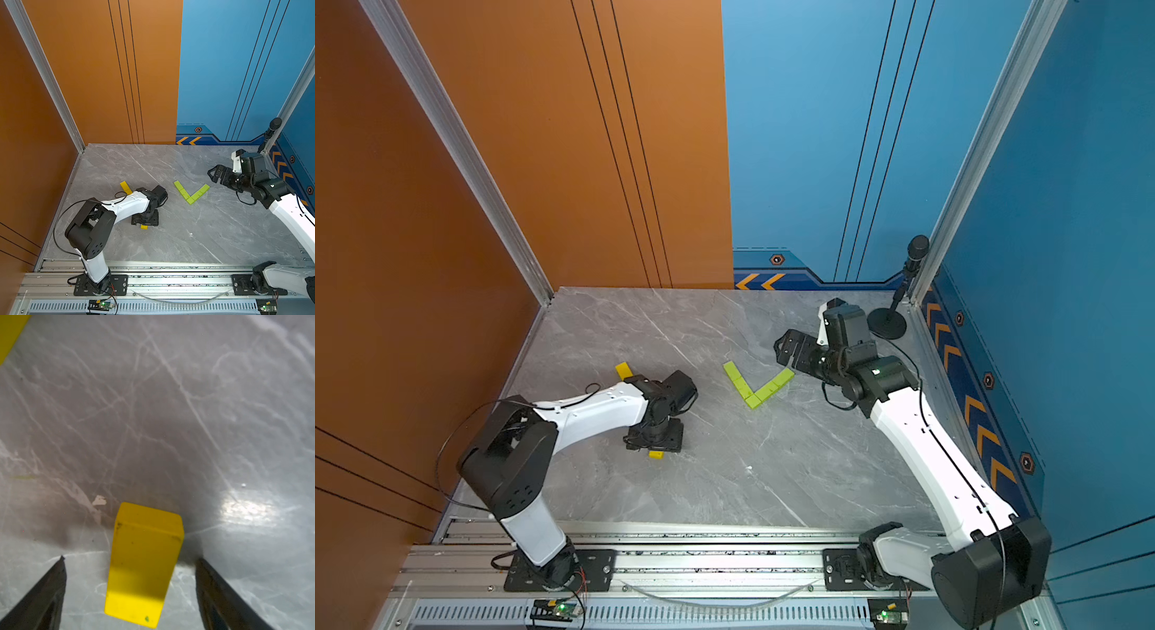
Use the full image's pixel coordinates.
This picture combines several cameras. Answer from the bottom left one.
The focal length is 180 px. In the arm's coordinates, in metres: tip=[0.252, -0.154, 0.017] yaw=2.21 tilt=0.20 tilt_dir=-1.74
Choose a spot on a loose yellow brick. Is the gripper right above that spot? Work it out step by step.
Loose yellow brick: pixel (143, 560)
Spot straight below the gripper: (132, 569)
Offset right in the image ≈ 0.006 m
Offset up in the image ≈ 0.015 m
Image right, in the arm's axes = (cos(yaw), sin(yaw)) = (cos(2.21), sin(2.21)) = (-0.597, 0.803)
Image up, in the arm's axes = (-sin(yaw), cos(yaw)) = (-0.803, -0.597)
Move = offset right * image right + offset up * image up = 0.006 * (-0.597, 0.803) + 0.015 * (-0.803, -0.597) = (-0.016, -0.004) m
New position = tip + move = (0.252, -0.154) + (-0.016, -0.004) = (0.236, -0.158) m
Length of the move = sqrt((-0.016)^2 + (-0.004)^2) = 0.016 m
Lined up (within 0.02 m)? 0.016 < 0.02, so yes
